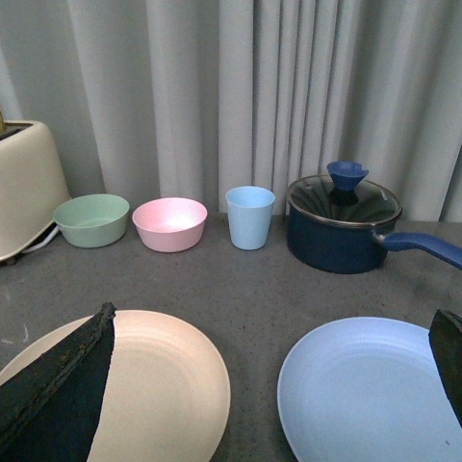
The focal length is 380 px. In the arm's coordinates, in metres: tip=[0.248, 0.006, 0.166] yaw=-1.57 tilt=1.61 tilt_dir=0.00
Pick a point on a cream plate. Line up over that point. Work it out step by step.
Cream plate: at (161, 395)
Spot straight below the gripper: below the picture
Offset right in the picture ≈ -0.085 m
Offset up in the picture ≈ 0.173 m
Picture right, in the arm's axes = (cos(yaw), sin(yaw)) = (cos(-1.57), sin(-1.57)) = (0.001, -1.000)
Picture up, in the arm's axes = (-sin(yaw), cos(yaw)) = (1.000, 0.001)
Move = offset right × picture right + offset up × picture up = -0.085 × (0.001, -1.000) + 0.173 × (1.000, 0.001) = (0.173, 0.085) m
New position = tip + move = (0.248, 0.006) + (0.173, 0.085) = (0.421, 0.091) m
Distance to move = √(0.173² + 0.085²) = 0.193 m
Lined up before moving (within 0.02 m)? 0.193 ≥ 0.02, so no
